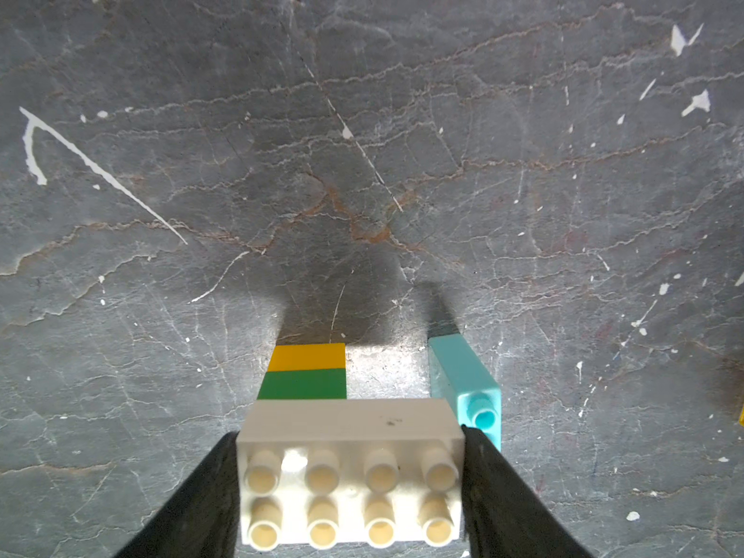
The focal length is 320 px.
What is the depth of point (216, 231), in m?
0.129
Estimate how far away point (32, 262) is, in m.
0.129
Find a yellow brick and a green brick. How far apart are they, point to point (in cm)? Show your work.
Yellow brick: pixel (300, 357), depth ≈ 13.4 cm
Green brick: pixel (300, 384), depth ≈ 11.8 cm
Difference in the image plane ≈ 0.6 cm
Depth difference = 13.4 − 11.8 = 1.6 cm
Straight-line distance = √(difference in the image plane² + depth difference²) = √(0.6² + 1.6²) = 1.7 cm
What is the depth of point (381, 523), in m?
0.085
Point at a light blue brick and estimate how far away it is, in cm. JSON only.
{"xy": [462, 378], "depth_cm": 11.6}
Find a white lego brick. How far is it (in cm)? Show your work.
Pixel: (310, 446)
Opposite edges: (239, 475), (461, 473)
Apparent size = √((461 − 239)² + (475 − 473)²) = 222 px
Physical size ≈ 5.8 cm
Distance = focal length × physical size ÷ apparent size = 320 × 5.8 ÷ 222 = 8.4 cm
